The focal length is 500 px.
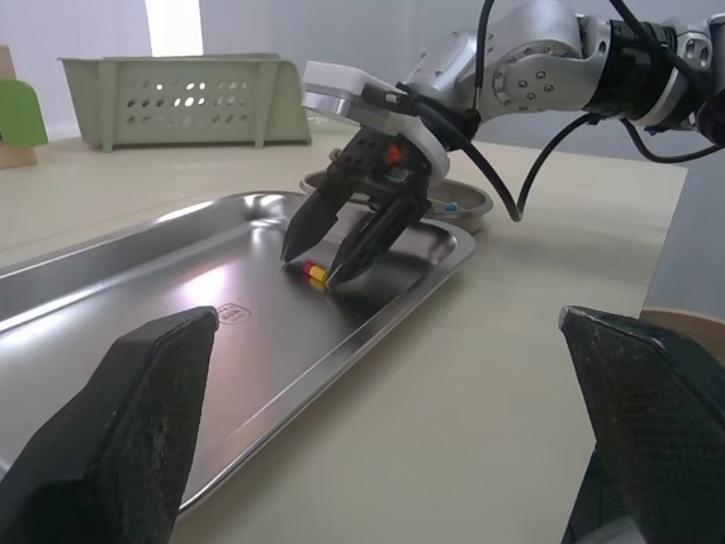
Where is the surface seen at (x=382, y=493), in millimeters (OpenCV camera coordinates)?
(7, 77, 171)

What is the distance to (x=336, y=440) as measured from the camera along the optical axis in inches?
7.57

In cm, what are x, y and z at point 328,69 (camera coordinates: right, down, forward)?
(-1.9, -11.6, 28.4)

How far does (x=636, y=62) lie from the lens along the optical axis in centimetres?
31.5

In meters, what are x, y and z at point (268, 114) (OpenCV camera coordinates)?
(-0.132, -0.222, 0.701)

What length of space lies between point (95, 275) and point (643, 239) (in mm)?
416

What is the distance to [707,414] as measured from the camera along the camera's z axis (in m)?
0.063

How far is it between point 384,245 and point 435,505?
0.576 feet

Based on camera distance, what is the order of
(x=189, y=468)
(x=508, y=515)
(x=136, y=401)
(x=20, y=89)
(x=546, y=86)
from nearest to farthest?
(x=136, y=401), (x=189, y=468), (x=508, y=515), (x=546, y=86), (x=20, y=89)

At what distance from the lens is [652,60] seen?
0.316 meters

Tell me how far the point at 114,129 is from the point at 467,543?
69.2cm

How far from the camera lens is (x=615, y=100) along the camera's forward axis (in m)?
0.330

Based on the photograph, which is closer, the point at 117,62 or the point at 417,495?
the point at 417,495

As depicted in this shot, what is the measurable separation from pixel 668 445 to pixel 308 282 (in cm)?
26.7

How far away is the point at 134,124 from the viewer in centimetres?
67.2

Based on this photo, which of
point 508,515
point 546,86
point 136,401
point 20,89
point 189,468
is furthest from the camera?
point 20,89

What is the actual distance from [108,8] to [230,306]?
3.057 feet

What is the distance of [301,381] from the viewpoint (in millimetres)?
201

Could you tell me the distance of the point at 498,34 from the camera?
1.084 feet

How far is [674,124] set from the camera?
33.9cm

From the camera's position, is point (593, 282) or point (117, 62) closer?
point (593, 282)

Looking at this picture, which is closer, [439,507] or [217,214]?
[439,507]

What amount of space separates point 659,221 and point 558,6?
0.782 ft
